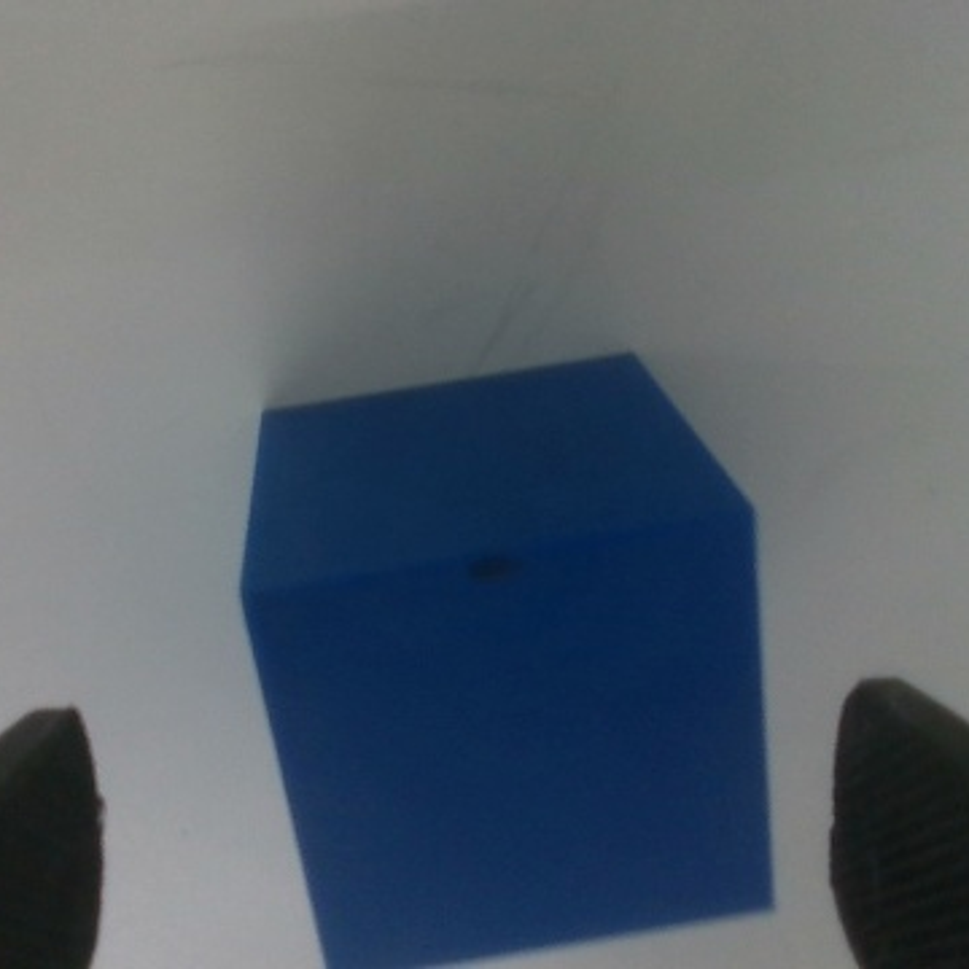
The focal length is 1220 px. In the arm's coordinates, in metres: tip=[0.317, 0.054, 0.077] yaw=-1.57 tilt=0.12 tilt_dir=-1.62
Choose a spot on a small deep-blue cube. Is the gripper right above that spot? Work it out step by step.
Small deep-blue cube: pixel (504, 590)
Where the gripper would land: (470, 779)
Offset right in the picture ≈ 0.003 m
Offset up in the picture ≈ 0.021 m
Picture right, in the arm's axes = (cos(yaw), sin(yaw)) = (cos(-1.57), sin(-1.57)) = (0.001, -1.000)
Picture up, in the arm's axes = (-sin(yaw), cos(yaw)) = (1.000, 0.001)
Move = offset right · picture right + offset up · picture up = 0.003 · (0.001, -1.000) + 0.021 · (1.000, 0.001) = (0.021, -0.003) m
Goal = tip + move = (0.317, 0.054) + (0.021, -0.003) = (0.338, 0.051) m
Distance to move = √(0.021² + (-0.003)²) = 0.021 m
Lined up (within 0.02 m)? 0.021 ≥ 0.02, so no
